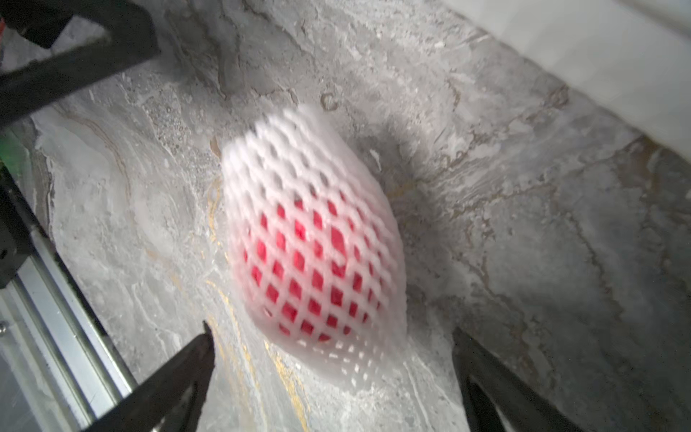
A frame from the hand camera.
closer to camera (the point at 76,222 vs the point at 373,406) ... The point at 373,406
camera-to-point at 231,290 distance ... 174 millimeters
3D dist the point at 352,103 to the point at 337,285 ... 121 millimeters
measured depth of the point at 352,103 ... 167 millimeters
